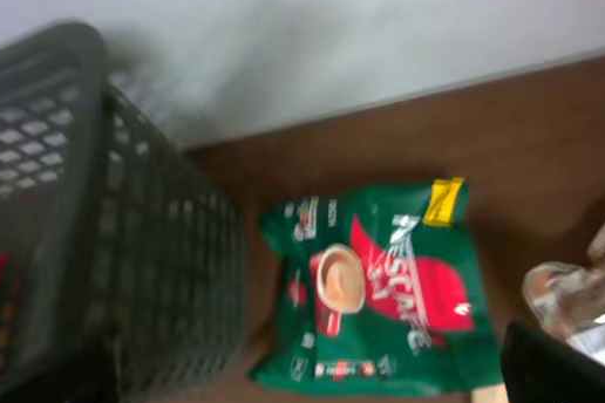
Q1. Would moving the gripper 30 centimetres in its pointing direction leave it still before the green bag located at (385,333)? Yes or no?
A1. no

Q2. Would moving the gripper 29 centimetres in its pointing direction leave it still before the basket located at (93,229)? Yes or no?
A2. no

Q3. Left of the end effector or right of it, where's the green bag?
A3. Right, I think.

Q4. If I wanted my jaws lined up with the basket, how far would I slide sideways?
A4. For the basket: 13.4 centimetres to the left.

